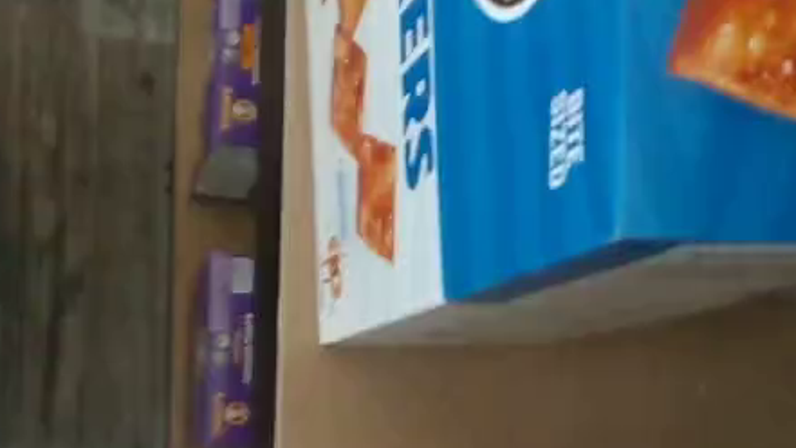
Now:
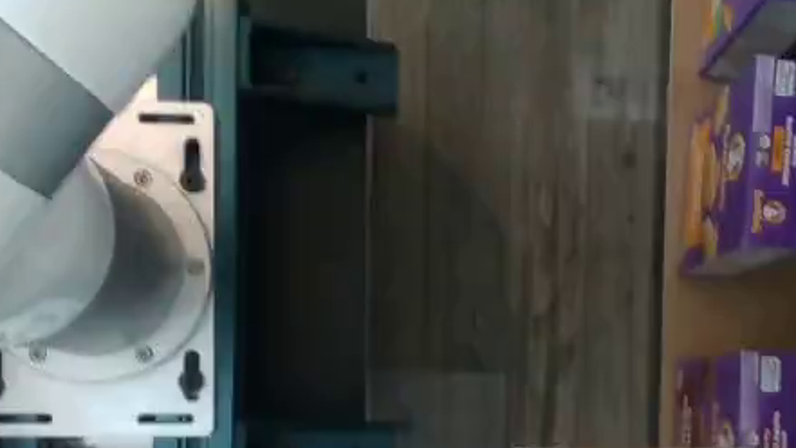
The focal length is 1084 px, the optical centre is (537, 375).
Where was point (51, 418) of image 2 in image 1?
out of view
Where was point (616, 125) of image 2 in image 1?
[131, 45]
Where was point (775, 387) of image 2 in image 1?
[245, 288]
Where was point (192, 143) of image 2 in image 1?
out of view
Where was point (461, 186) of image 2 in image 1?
out of view
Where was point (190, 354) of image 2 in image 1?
out of view
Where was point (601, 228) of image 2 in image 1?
[115, 152]
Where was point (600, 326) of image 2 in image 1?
[114, 255]
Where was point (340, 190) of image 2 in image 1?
out of view
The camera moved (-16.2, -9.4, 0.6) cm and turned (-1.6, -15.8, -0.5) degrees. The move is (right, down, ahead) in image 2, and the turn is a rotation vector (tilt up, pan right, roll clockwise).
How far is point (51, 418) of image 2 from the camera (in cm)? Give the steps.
In image 1: out of view, so can't triangulate
Estimated depth ≈ 62.3 cm
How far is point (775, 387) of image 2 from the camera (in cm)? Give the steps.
In image 1: (245, 288)
Lens distortion: small
Without the rotation = (245, 288) rotated by (1.6, 15.8, 0.5) degrees = (551, 260)
Shift in x = 551 - 775 = -224 px
Pixels from centre = 551 - 537 = 14 px
Depth = (focal length · move right - pixels from centre · move ahead) / shift = (1084 · (-16.2) - 14 · 0.6) / (-224) = (-17560.8 - 8.4) / (-224) = -17569.2 / (-224) = 78.4 cm
